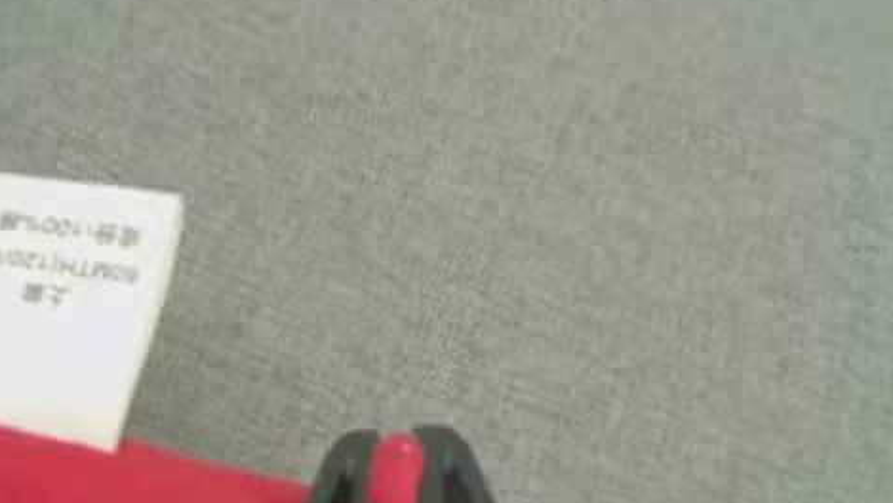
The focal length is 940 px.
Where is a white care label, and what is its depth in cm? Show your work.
Position in the image: (35, 328)
Endpoints: (11, 428), (70, 181)
Span in the image = sqrt((70 - 11)**2 + (428 - 181)**2) = 254 px
Real span ~ 3.0 cm
Depth = focal length * real span / span in the image = 940 * 3.0 / 254 = 11.1 cm
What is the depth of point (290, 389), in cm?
16.4
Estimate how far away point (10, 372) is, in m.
0.108
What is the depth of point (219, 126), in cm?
18.2
